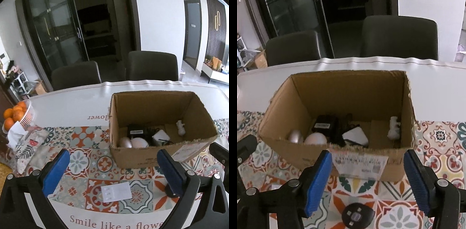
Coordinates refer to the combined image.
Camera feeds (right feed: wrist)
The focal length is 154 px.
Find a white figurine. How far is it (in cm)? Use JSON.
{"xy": [394, 129], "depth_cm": 31.8}
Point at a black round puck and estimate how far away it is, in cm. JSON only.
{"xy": [356, 214], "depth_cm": 22.4}
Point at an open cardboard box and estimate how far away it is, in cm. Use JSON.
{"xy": [283, 121], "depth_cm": 26.9}
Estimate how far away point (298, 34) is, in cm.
60.5
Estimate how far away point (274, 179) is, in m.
0.29
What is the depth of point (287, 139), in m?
0.28
